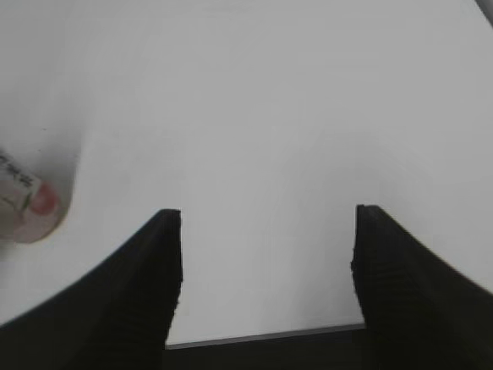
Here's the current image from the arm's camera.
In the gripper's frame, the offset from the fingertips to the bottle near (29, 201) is 8 in left, 5 in down and 9 in forward.
